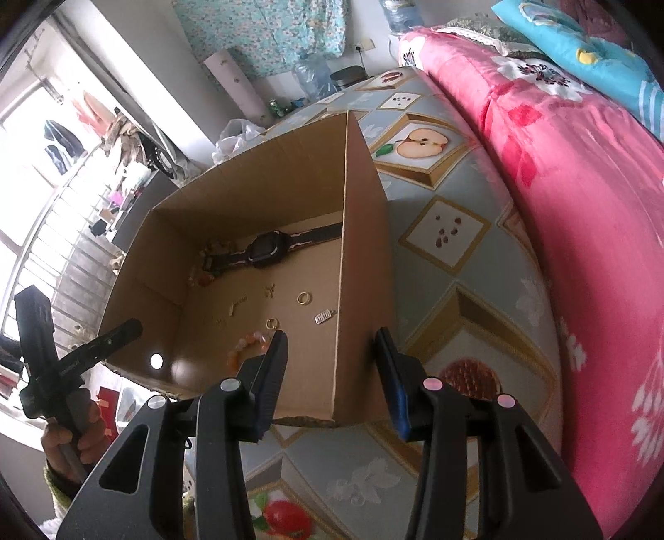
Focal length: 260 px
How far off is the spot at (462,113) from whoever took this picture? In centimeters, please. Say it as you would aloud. Thirty-three centimetres.
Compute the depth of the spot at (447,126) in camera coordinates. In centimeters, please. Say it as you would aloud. Twenty-nine centimetres.
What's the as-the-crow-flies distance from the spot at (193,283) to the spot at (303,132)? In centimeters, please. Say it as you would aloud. Twenty-six centimetres.
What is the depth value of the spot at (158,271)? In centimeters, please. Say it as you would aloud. Thirty centimetres.
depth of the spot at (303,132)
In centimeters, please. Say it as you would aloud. Twenty-one centimetres.
